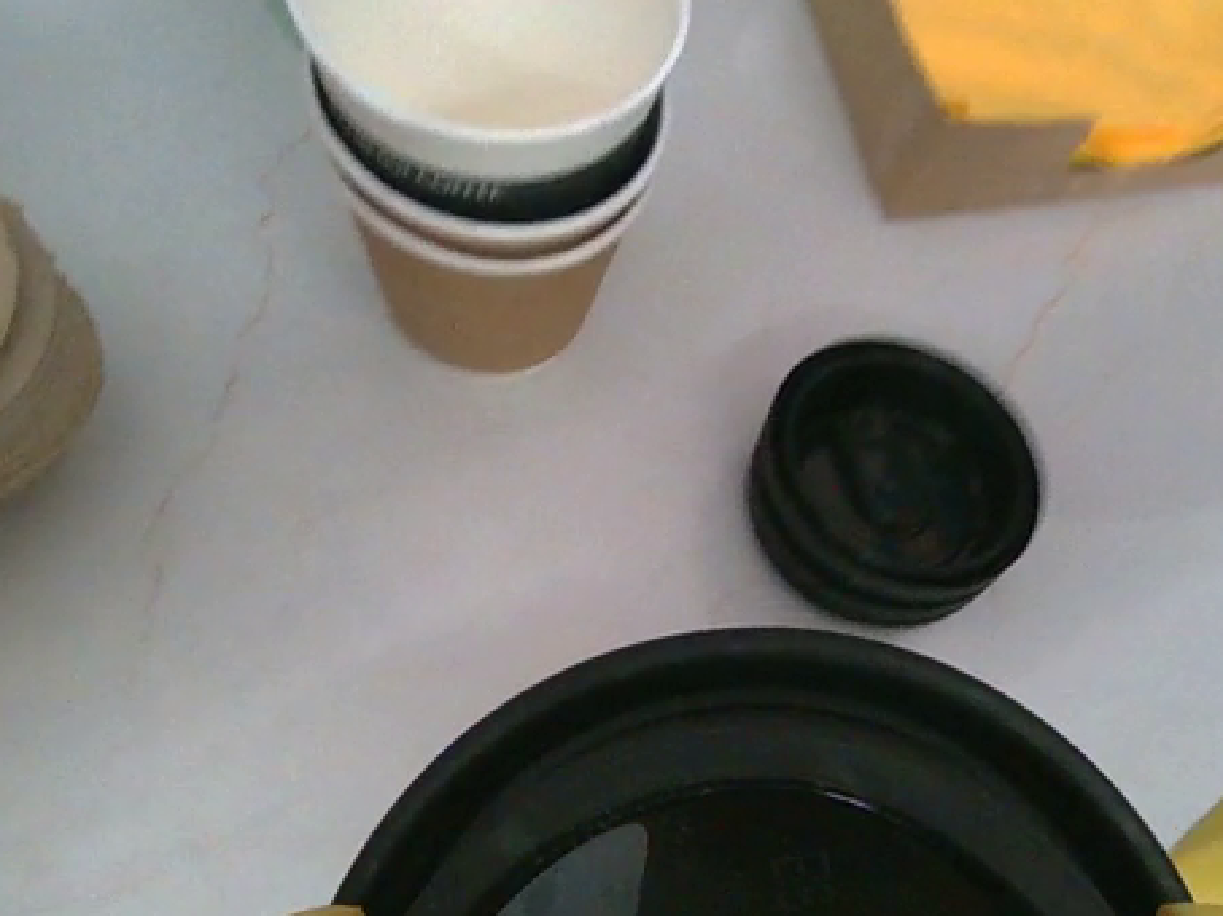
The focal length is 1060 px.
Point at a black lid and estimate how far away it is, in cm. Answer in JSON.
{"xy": [893, 491], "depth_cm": 33.5}
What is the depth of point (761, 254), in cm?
38.6
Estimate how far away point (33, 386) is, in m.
0.24
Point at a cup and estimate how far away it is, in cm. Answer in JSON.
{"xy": [486, 52], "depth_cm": 26.6}
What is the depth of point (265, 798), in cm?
29.5
